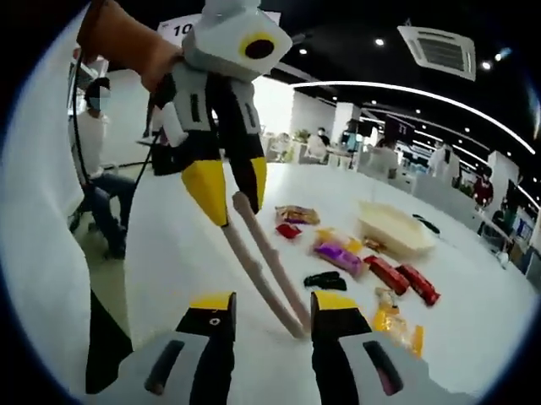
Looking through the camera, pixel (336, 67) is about 309.8 centimetres away.
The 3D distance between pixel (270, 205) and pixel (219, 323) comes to 32.1 centimetres.
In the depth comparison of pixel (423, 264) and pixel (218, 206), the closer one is pixel (218, 206).
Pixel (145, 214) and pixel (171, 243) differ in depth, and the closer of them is pixel (171, 243).
